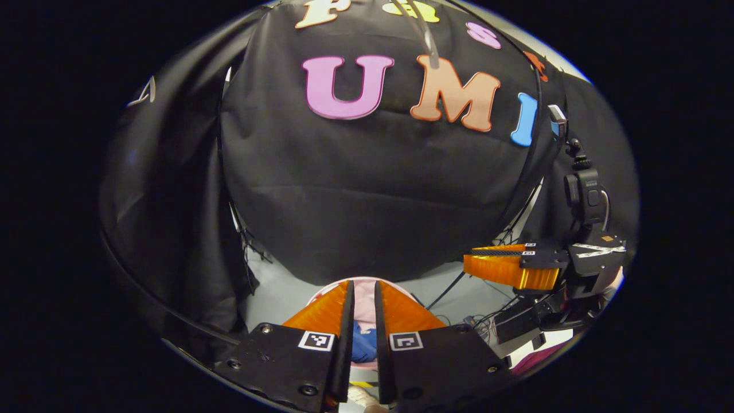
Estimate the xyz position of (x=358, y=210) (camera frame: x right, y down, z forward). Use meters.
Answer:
(-0.032, 0.005, 0.633)

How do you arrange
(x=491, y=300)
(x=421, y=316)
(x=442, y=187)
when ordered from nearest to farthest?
(x=421, y=316) < (x=442, y=187) < (x=491, y=300)

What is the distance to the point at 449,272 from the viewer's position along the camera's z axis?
3.032 ft

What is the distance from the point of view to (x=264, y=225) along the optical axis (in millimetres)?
637

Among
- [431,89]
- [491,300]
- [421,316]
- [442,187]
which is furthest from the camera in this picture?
[491,300]

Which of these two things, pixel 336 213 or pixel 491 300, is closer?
pixel 336 213

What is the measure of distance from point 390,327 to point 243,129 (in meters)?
0.74

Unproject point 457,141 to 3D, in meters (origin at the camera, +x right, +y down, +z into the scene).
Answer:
(0.295, -0.250, 0.509)

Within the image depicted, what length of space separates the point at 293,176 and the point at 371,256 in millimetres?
479

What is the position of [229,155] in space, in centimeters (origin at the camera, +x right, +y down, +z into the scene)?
(-52.4, -23.0, 52.8)

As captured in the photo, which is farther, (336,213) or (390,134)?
(336,213)

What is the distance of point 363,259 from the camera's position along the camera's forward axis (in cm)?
76.9

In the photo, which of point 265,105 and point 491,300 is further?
point 491,300

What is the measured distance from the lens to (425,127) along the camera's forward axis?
1.597ft

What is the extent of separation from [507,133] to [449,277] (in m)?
0.87

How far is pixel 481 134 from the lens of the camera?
49.1 cm

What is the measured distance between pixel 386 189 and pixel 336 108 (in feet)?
1.11

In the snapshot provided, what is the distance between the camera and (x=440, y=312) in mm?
783

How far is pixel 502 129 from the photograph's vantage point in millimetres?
474

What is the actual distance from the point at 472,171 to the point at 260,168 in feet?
2.49

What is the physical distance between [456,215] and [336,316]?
69.0cm

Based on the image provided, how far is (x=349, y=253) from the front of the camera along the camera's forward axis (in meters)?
0.74

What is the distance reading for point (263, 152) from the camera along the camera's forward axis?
1.766ft
